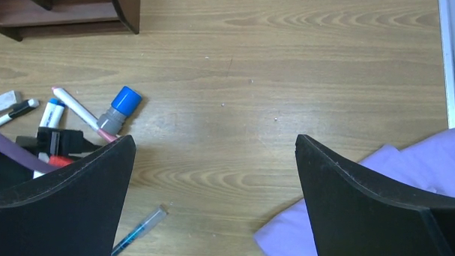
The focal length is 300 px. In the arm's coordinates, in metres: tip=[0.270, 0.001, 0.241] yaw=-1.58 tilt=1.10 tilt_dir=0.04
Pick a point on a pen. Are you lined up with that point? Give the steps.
Pen: at (151, 221)
Where the gripper would land if it went straight down: (238, 158)
Gap right in the image ≈ -0.108 m
Gap up in the image ≈ -0.076 m
Image right, in the arm's axes = (cos(yaw), sin(yaw)) = (cos(-1.58), sin(-1.58)) = (-0.009, -1.000)
Image up, in the arm's axes = (-sin(yaw), cos(yaw)) = (1.000, -0.009)
Move = gap right × image right + gap up × image up = -0.108 × (-0.009, -1.000) + (-0.076) × (1.000, -0.009) = (-0.075, 0.109) m
New position = tip + move = (0.270, 0.001) + (-0.075, 0.109) = (0.195, 0.110) m
Distance to move = √((-0.075)² + 0.109²) = 0.132 m
Lined up (within 0.02 m)? 0.132 ≥ 0.02, so no
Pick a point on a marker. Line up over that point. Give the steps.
Marker: at (25, 106)
Where the gripper would land if it went straight down: (238, 158)
Gap right in the image ≈ -0.287 m
Gap up in the image ≈ 0.070 m
Image right, in the arm's axes = (cos(yaw), sin(yaw)) = (cos(-1.58), sin(-1.58)) = (-0.009, -1.000)
Image up, in the arm's axes = (-sin(yaw), cos(yaw)) = (1.000, -0.009)
Move = gap right × image right + gap up × image up = -0.287 × (-0.009, -1.000) + 0.070 × (1.000, -0.009) = (0.073, 0.286) m
New position = tip + move = (0.270, 0.001) + (0.073, 0.286) = (0.343, 0.287) m
Distance to move = √(0.073² + 0.286²) = 0.295 m
Already lined up (within 0.02 m)? 0.295 ≥ 0.02, so no
